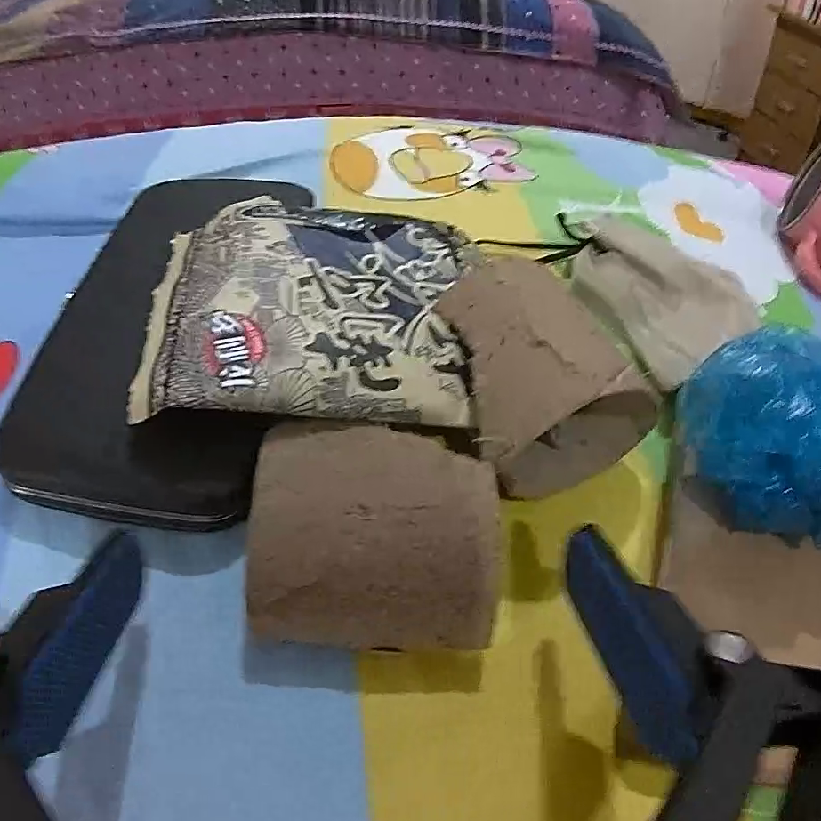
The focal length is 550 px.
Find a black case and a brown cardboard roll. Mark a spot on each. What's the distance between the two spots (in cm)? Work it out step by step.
Black case: at (71, 450), depth ≈ 13.3 cm
Brown cardboard roll: at (373, 531), depth ≈ 11.3 cm
Offset in the image plane ≈ 8.0 cm
Depth offset = 13.3 − 11.3 = 2.0 cm
Straight-line distance = √(offset in the image plane² + depth offset²) = √(8.0² + 2.0²) = 8.2 cm
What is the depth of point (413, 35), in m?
0.775
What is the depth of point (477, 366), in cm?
13.6
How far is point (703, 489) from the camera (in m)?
0.139
